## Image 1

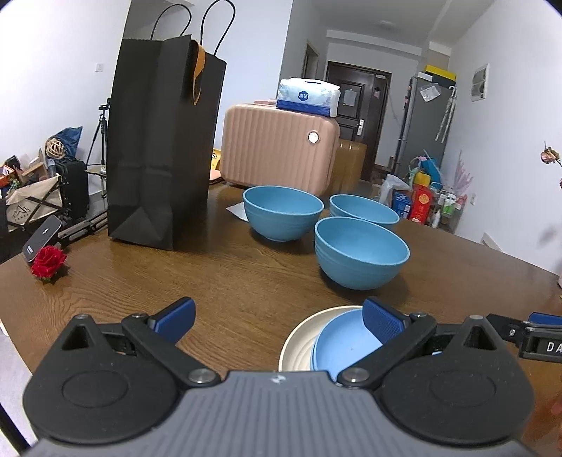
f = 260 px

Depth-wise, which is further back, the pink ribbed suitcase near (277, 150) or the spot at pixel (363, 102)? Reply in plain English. The spot at pixel (363, 102), by depth.
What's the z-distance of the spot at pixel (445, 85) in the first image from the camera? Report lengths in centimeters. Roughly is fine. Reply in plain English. Around 231 centimeters.
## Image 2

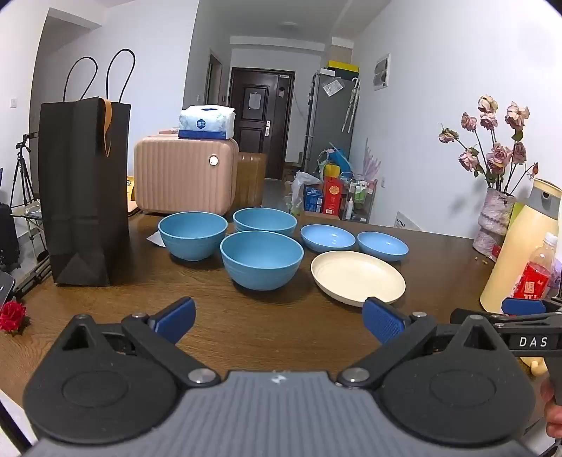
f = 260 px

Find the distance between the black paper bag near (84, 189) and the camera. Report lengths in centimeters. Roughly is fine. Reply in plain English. About 34 centimeters from the camera.
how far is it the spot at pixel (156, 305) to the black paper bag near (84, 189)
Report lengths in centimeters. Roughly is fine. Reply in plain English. Just about 23 centimeters.
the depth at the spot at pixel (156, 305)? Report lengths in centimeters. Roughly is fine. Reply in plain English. Maybe 39 centimeters.
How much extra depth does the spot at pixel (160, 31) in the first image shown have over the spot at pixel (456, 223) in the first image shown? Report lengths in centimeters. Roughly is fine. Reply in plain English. It's 64 centimeters farther away.
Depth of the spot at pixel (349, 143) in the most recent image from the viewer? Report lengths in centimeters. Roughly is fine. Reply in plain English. 313 centimeters or so.
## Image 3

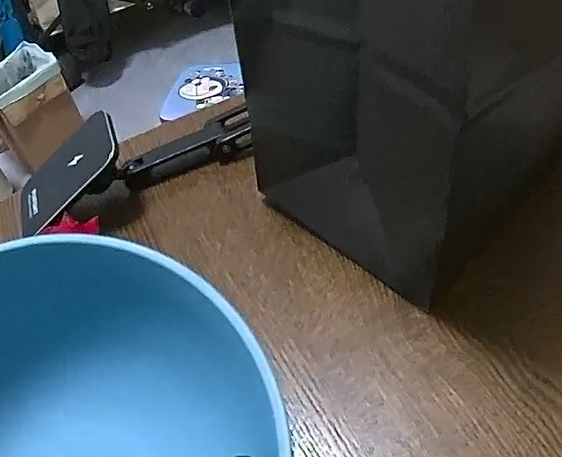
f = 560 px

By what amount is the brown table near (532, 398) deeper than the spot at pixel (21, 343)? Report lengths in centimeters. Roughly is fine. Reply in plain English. Roughly 8 centimeters.
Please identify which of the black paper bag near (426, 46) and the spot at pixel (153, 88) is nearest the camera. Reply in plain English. Closer: the black paper bag near (426, 46)
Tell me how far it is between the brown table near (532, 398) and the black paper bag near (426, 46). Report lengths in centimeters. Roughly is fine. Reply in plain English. It comes to 18 centimeters.
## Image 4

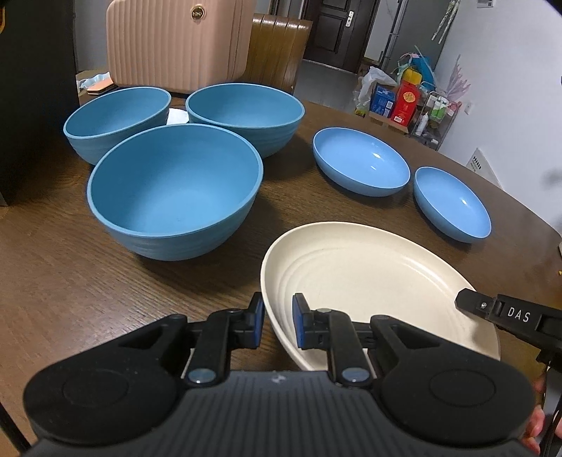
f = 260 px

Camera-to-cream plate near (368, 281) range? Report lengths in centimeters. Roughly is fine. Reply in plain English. 21 centimeters or so.
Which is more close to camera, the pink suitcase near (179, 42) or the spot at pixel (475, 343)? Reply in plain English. I'd say the spot at pixel (475, 343).
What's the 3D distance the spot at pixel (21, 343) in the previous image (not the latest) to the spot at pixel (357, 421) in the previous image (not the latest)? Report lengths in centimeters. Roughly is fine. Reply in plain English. My estimate is 16 centimeters.
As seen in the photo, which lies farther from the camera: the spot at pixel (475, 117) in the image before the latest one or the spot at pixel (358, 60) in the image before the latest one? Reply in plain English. The more distant is the spot at pixel (358, 60) in the image before the latest one.
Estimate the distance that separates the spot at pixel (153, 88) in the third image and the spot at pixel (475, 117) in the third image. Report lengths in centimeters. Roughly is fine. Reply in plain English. Straight line: 178 centimeters.
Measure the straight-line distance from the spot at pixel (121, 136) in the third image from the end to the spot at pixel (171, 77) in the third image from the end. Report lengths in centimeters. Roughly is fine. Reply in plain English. That's roughly 257 centimeters.
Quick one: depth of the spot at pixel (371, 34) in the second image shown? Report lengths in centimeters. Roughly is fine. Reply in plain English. It's roughly 230 centimeters from the lens.
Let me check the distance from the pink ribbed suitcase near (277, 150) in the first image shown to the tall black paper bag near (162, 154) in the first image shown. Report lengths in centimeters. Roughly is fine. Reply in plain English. About 38 centimeters apart.
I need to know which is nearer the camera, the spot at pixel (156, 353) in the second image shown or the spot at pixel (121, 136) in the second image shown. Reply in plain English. The spot at pixel (156, 353) in the second image shown is closer to the camera.
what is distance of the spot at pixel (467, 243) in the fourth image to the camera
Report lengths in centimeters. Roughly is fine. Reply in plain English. I'd estimate 32 centimeters.
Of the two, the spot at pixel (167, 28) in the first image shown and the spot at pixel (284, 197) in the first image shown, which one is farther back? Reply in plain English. the spot at pixel (167, 28) in the first image shown
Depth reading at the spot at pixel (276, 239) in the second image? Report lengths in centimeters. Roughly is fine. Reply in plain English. 54 centimeters from the camera.
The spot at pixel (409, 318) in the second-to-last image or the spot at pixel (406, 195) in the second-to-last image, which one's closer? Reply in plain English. The spot at pixel (406, 195) in the second-to-last image, by the look of it.
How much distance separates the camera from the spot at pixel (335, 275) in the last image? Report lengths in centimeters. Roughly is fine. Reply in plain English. It's 20 centimeters away.
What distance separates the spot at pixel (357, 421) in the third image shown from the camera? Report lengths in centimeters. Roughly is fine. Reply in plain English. Its depth is about 26 centimeters.
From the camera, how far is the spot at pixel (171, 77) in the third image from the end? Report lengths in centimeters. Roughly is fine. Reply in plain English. The spot at pixel (171, 77) in the third image from the end sits about 235 centimeters away.
